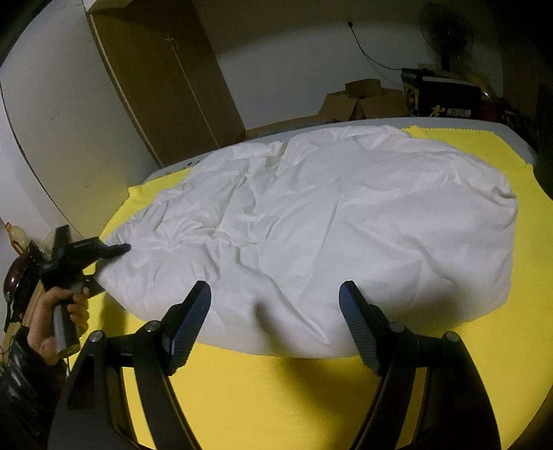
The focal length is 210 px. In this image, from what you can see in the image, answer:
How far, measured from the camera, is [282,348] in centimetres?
15.9

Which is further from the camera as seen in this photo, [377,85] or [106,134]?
[377,85]

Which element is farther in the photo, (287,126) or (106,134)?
(287,126)

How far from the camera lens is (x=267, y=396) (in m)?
0.162

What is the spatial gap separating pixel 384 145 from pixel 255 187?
0.178 meters

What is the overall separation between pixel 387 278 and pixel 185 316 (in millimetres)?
133

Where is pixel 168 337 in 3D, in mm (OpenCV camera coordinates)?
(-44, 44, 72)

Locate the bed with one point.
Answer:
(484, 126)

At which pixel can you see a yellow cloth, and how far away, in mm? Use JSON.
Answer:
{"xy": [276, 391], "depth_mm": 165}

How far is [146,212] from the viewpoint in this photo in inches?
14.47

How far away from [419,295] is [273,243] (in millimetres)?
136

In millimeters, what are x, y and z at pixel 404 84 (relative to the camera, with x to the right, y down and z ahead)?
(962, -1085, 1127)

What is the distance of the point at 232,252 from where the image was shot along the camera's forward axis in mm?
216

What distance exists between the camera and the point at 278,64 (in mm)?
1378

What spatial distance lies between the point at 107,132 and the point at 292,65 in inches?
56.64

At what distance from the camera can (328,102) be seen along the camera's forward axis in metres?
1.210

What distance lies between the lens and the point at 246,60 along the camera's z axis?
139.1 centimetres

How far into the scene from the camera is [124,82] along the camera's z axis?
2.136ft
